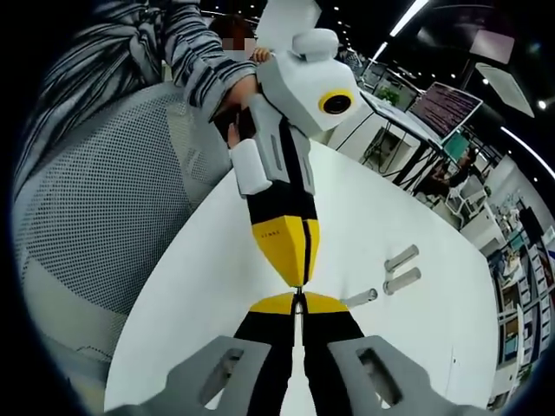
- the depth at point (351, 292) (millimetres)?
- 229 mm
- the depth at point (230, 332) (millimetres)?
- 156 mm
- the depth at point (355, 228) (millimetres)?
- 310 mm
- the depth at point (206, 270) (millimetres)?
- 191 mm
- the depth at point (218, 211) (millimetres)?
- 246 mm
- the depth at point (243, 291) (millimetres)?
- 190 mm
